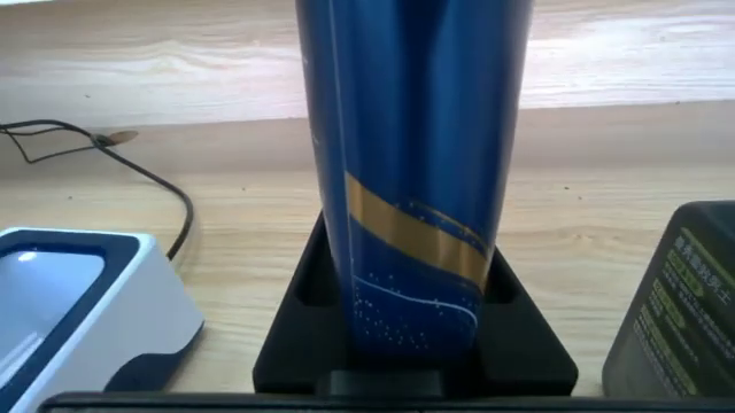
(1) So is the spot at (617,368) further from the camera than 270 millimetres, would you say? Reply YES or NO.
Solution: NO
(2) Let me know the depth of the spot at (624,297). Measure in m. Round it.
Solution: Looks like 0.20 metres.
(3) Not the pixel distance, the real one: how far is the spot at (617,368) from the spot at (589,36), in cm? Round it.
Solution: 33 centimetres or so.
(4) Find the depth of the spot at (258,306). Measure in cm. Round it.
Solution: That's 22 centimetres.
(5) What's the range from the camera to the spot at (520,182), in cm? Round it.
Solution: The depth is 29 centimetres.
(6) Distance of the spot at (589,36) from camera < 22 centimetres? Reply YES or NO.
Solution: NO
